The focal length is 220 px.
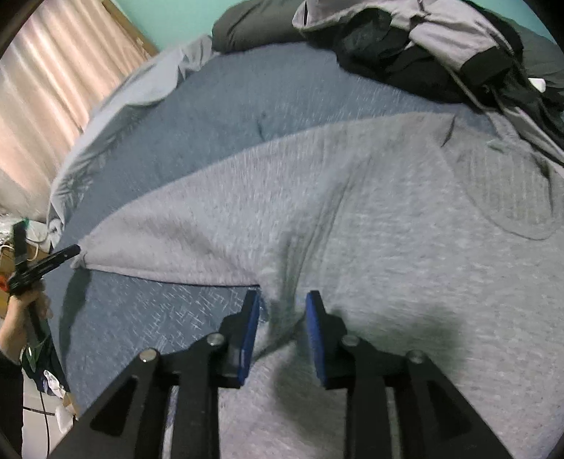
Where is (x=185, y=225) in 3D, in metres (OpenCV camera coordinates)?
(-0.108, -0.005, 0.235)

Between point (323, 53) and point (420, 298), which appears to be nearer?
point (420, 298)

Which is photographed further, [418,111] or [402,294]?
[418,111]

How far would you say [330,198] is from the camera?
197mm

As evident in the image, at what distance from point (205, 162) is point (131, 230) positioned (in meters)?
0.15

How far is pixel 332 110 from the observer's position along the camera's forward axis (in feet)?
0.92

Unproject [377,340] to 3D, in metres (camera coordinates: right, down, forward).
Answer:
(0.065, 0.075, 0.130)

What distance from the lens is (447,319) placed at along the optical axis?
117mm

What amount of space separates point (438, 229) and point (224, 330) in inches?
6.67

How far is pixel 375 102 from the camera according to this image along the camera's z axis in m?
0.26

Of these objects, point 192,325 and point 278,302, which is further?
point 192,325

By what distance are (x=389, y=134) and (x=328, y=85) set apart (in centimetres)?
18.7

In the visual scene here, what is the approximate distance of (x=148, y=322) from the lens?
8.28 inches

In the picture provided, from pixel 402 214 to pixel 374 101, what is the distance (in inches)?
7.88

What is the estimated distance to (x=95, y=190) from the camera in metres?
0.48

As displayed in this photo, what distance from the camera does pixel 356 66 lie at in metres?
0.30

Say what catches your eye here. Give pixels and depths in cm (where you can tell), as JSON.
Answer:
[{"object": "blue bedspread", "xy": [283, 99], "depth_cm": 34.0}, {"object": "dark pillow", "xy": [254, 23]}, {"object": "light grey sweatshirt", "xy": [374, 217], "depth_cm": 17.4}, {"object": "pale sheet", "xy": [112, 111], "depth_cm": 58.6}]

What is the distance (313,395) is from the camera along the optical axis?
0.408 feet
